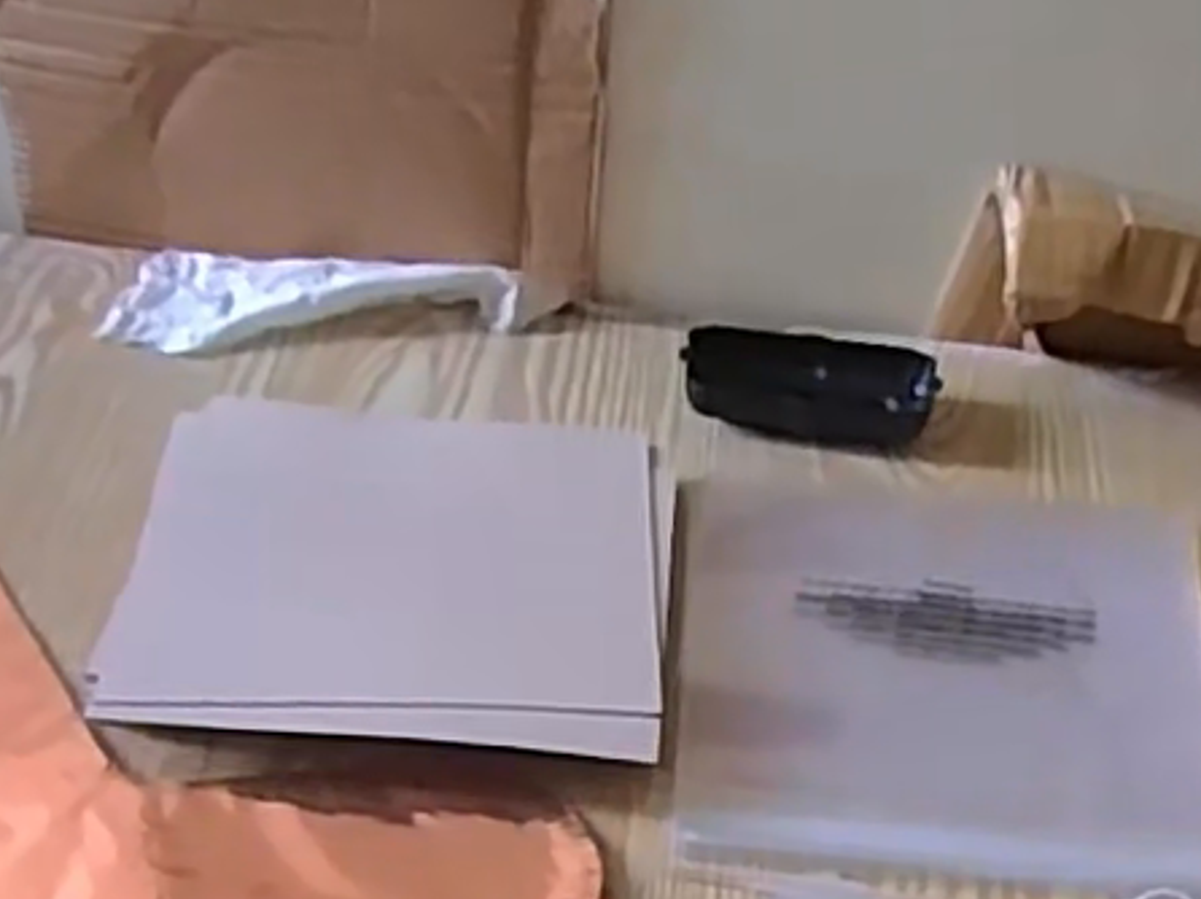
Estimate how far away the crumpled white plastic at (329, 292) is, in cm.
75.1
